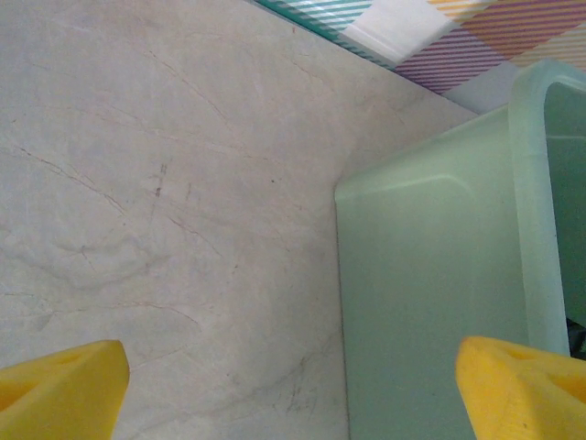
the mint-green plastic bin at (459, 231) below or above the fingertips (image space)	above
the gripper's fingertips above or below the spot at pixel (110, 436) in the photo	above
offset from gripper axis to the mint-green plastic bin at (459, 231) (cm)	right by 11 / down by 3
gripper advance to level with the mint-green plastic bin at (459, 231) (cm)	13
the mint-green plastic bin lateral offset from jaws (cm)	right by 11
